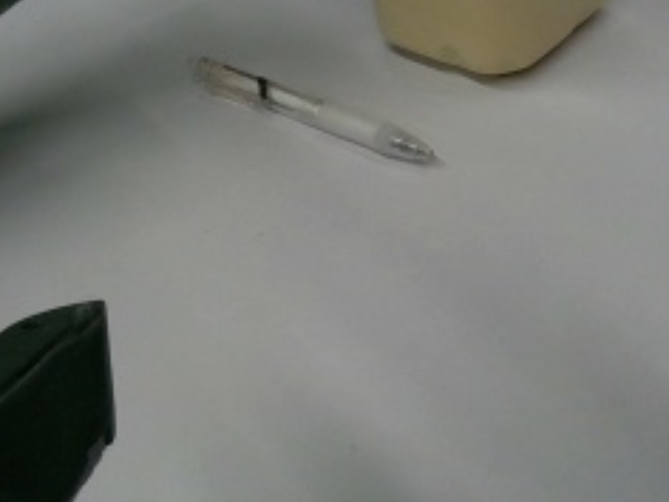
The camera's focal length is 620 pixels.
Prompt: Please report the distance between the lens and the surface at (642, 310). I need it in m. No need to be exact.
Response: 0.17 meters, roughly.

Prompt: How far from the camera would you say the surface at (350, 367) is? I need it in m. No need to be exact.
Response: Looks like 0.18 meters.

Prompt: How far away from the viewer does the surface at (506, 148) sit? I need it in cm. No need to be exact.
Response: Its depth is about 23 centimeters.

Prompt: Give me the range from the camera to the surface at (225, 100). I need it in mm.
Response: Estimated at 293 millimeters.

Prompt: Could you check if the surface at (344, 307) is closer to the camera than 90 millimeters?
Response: No.

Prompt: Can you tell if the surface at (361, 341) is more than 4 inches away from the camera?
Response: Yes.

